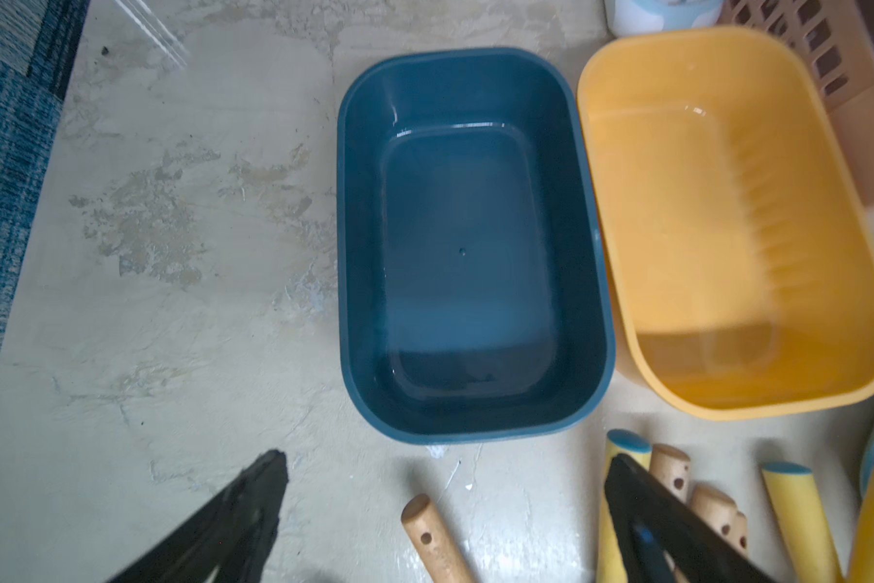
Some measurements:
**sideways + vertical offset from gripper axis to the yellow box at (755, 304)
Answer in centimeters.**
23.6 cm right, then 4.0 cm down

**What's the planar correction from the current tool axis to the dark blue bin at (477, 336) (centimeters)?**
1.8 cm right, then 6.1 cm down

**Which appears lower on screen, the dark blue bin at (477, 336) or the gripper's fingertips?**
the gripper's fingertips

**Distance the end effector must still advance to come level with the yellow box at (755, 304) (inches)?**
6.2 in

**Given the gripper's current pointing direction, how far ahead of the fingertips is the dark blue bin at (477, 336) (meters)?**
0.146 m

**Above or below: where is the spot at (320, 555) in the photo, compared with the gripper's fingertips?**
below

